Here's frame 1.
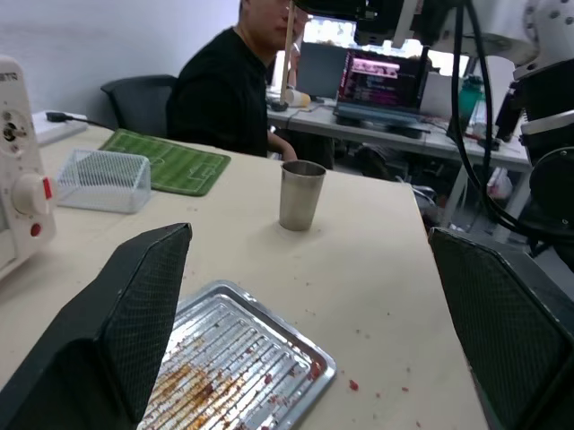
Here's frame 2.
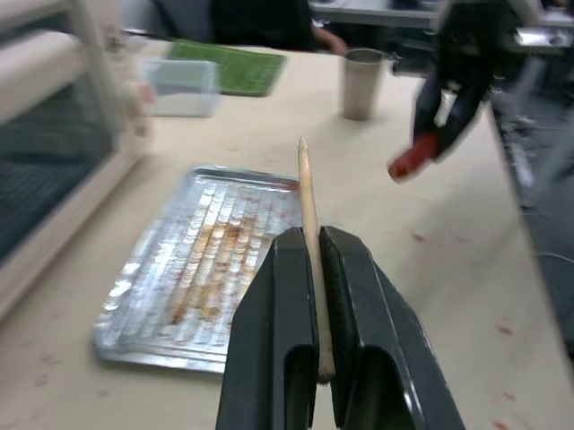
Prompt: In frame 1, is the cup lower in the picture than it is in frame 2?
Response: Yes.

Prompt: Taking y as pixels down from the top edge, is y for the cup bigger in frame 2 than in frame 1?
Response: No.

